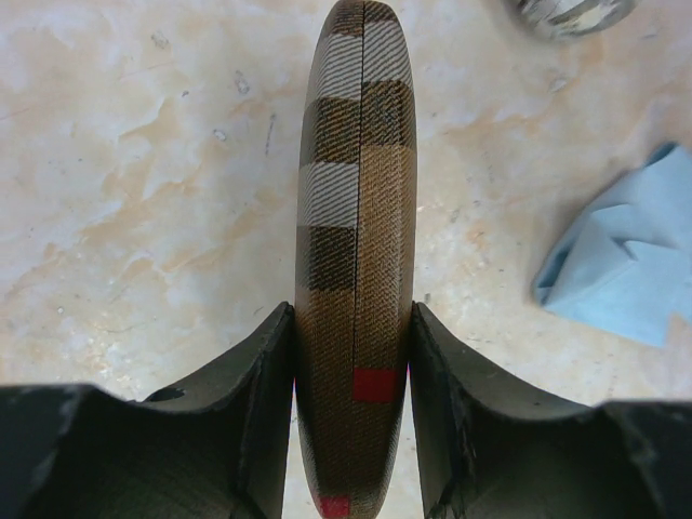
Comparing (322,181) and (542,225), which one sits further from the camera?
(542,225)

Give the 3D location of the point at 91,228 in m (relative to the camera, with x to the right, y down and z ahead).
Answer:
(-0.112, -0.014, 0.181)

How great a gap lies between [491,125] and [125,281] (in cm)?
18.5

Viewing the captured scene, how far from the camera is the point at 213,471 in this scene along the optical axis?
5.4 centimetres

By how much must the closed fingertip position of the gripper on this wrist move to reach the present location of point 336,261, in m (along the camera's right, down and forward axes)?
(-0.005, -0.019, -0.041)

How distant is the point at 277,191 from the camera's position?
7.57 inches

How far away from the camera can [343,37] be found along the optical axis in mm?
108

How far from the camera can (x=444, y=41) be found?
201 mm

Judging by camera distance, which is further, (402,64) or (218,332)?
(218,332)

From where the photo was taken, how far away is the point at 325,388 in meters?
0.111

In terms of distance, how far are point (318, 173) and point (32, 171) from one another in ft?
0.470

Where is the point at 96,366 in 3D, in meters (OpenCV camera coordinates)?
(-0.112, 0.046, 0.184)

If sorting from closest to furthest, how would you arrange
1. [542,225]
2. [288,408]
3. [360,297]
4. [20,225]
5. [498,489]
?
[498,489] < [288,408] < [360,297] < [20,225] < [542,225]

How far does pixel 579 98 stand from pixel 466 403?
205 millimetres

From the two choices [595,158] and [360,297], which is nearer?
[360,297]

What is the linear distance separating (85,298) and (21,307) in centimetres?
2.6

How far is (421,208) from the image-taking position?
8.00 inches

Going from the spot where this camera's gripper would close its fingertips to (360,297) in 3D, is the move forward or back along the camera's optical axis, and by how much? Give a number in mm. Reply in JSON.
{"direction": "back", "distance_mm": 41}

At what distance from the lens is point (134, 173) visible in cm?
18.2

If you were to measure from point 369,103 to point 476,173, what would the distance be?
0.115m

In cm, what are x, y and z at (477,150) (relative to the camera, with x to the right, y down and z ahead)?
(6.2, -5.4, 20.6)

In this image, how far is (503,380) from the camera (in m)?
0.082

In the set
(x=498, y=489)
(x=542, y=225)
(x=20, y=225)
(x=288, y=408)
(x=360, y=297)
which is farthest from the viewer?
(x=542, y=225)

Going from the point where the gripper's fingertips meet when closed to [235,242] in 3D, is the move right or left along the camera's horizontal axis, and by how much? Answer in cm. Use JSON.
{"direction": "left", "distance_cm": 5.3}

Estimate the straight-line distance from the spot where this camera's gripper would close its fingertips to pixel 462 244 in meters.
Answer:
0.083

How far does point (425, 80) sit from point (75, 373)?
8.16 inches

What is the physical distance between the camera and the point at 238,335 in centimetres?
19.3
